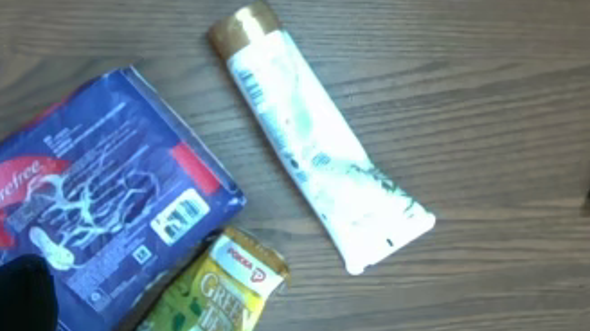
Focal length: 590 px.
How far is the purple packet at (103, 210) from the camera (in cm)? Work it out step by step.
Physical size: about 12.1 cm
Edges: (23, 126), (164, 273)
Apparent size = sqrt((164 - 23)^2 + (273 - 126)^2) = 204 px
Depth = focal length * physical size / apparent size = 590 * 12.1 / 204 = 35.0 cm
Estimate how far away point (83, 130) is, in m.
0.351
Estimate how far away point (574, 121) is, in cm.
51.9
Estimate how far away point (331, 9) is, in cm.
46.8
